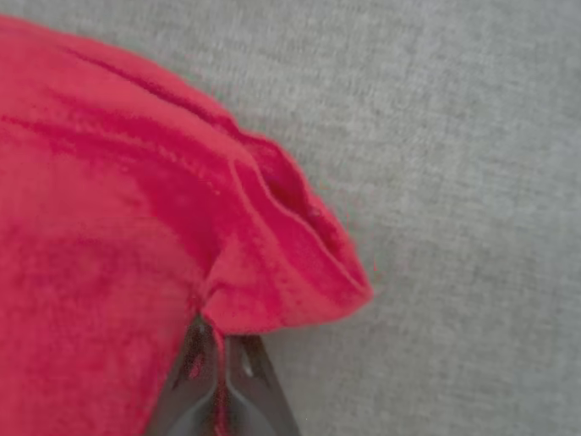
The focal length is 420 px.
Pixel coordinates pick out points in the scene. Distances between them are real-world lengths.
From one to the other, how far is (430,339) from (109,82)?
9.5cm

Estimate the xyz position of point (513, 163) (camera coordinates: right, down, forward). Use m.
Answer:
(0.054, -0.013, 0.116)

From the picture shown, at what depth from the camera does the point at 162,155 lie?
89 mm

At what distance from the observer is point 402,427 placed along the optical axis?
104 millimetres

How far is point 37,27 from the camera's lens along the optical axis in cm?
9.0

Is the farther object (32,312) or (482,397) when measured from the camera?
(482,397)

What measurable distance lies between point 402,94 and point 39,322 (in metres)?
0.101

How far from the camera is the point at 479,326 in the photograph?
0.110 meters

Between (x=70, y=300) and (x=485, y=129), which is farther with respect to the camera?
(x=485, y=129)

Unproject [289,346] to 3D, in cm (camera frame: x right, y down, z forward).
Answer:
(0.0, 3.0, 9.9)

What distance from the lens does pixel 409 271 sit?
4.21 inches

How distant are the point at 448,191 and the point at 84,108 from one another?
8.8cm

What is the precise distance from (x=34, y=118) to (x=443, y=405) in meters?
0.117

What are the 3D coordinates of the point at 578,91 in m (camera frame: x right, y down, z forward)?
(0.073, -0.032, 0.123)

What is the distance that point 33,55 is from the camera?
0.285ft

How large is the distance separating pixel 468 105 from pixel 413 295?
4.9 cm

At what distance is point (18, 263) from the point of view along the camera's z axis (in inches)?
3.32

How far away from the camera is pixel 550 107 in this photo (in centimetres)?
12.1

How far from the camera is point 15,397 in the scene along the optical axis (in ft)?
0.263
